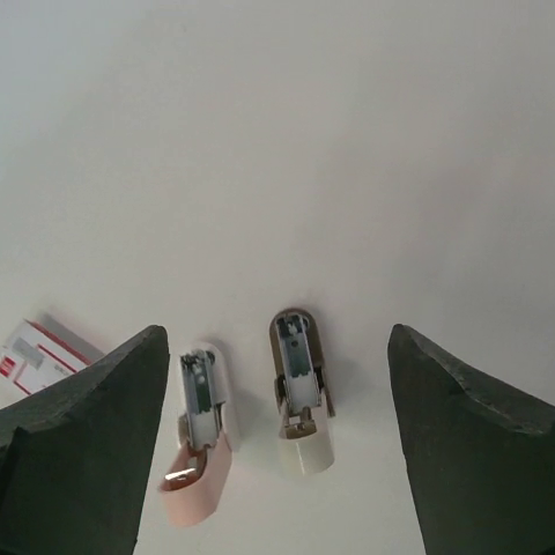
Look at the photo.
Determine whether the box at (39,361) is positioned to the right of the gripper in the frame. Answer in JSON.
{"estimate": false}
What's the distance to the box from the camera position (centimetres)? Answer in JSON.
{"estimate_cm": 29.1}
